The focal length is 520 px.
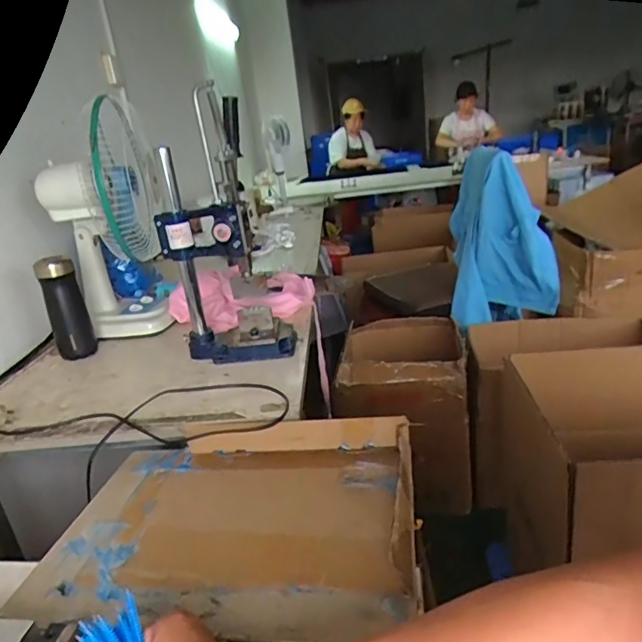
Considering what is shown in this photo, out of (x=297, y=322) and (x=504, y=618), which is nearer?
(x=504, y=618)

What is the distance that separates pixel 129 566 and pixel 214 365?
1.481 feet

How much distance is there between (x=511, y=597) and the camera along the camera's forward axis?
311 mm

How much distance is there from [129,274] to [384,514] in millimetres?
1093

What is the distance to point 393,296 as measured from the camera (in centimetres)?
205.4

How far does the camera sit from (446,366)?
1422 millimetres

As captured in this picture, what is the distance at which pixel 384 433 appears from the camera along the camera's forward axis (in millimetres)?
696

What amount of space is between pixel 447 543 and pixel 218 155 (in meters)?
1.182

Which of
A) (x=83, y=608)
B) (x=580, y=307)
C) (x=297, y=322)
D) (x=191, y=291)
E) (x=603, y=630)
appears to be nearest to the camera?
(x=603, y=630)

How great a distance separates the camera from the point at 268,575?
0.528 m

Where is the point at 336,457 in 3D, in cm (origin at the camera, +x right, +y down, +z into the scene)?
(2.1, 18.2, 69.5)

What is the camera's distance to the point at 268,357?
3.192 ft

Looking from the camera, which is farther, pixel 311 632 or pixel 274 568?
pixel 274 568

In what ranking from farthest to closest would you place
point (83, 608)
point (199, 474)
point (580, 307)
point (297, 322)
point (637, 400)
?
point (580, 307)
point (297, 322)
point (637, 400)
point (199, 474)
point (83, 608)

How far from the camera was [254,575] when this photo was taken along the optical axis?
0.528 metres

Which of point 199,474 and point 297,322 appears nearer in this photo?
point 199,474

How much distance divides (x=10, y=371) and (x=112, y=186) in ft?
1.448

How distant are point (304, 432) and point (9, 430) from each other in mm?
477

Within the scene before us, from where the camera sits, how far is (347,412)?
1.450m

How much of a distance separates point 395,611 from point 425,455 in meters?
1.030

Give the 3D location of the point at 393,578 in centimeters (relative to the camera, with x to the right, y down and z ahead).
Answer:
(6.8, 24.2, 49.0)

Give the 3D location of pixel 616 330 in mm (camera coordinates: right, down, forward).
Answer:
(970, 31, 1711)

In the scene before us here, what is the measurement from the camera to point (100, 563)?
1.832ft
